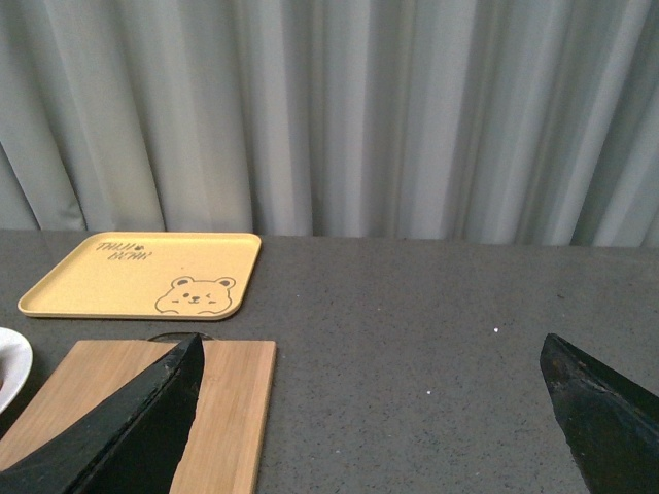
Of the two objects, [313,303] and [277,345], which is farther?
[313,303]

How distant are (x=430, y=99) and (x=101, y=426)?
0.66 metres

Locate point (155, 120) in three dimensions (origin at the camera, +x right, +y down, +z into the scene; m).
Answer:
(-0.284, -0.214, 0.666)

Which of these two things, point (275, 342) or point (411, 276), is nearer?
point (275, 342)

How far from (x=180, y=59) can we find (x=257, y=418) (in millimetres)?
505

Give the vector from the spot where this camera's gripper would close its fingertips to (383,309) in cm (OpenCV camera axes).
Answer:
(6.5, 5.6, 46.3)

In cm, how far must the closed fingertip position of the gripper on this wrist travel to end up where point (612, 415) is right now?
5.2

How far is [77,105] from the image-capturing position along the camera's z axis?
614 mm

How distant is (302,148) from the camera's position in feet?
2.25

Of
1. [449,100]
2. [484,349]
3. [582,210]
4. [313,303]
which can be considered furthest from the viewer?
[582,210]

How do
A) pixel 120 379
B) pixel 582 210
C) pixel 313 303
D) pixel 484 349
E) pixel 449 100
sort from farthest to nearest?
pixel 582 210, pixel 449 100, pixel 313 303, pixel 484 349, pixel 120 379

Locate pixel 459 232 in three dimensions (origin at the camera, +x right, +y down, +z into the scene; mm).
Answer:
(246, -38, 778)

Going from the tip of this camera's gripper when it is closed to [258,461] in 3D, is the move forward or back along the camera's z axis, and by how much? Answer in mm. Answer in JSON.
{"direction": "forward", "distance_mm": 268}

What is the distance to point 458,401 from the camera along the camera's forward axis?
0.43 m

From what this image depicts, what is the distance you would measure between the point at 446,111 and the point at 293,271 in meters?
0.34

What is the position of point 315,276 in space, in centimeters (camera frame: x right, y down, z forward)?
(-2.2, 3.8, 63.9)

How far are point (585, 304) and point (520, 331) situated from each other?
127 millimetres

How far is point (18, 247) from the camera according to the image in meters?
0.72

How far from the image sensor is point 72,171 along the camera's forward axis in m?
0.72

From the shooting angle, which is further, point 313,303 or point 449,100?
point 449,100

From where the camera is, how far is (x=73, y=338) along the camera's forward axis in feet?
1.70

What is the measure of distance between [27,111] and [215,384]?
1.816 feet

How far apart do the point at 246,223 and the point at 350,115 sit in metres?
0.27

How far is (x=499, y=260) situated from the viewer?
0.67 m

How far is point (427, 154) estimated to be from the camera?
681 mm

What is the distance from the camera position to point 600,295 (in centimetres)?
58.6

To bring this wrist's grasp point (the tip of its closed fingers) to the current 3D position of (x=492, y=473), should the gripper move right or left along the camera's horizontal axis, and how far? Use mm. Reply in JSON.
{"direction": "right", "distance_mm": 136}
